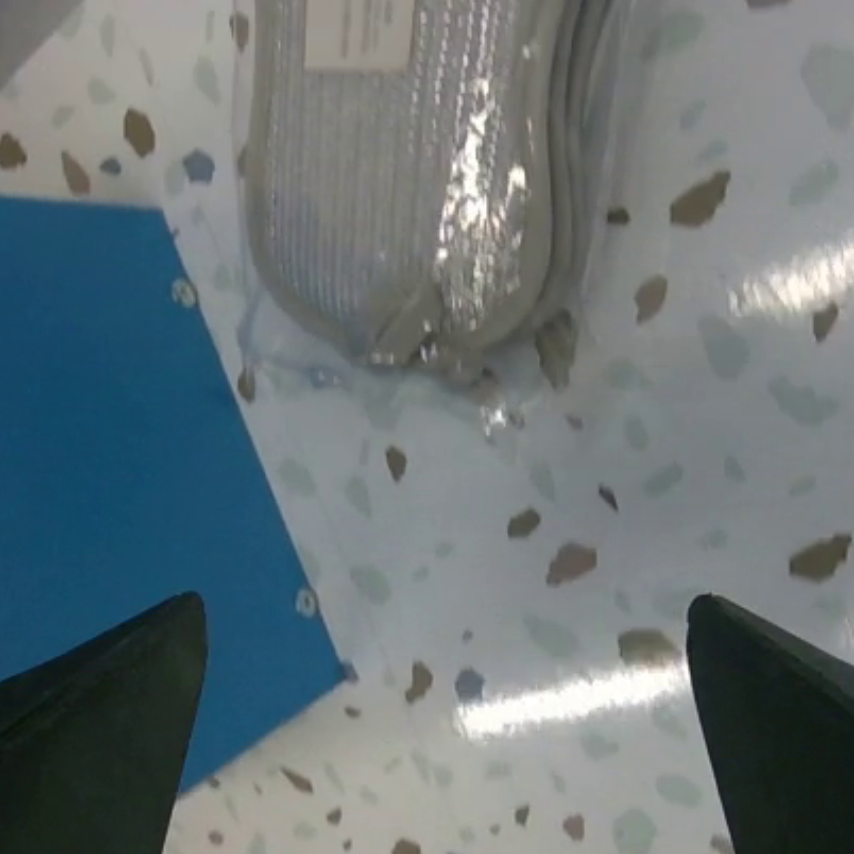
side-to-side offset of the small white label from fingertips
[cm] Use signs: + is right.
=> -2.2
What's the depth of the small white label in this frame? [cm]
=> 20.3
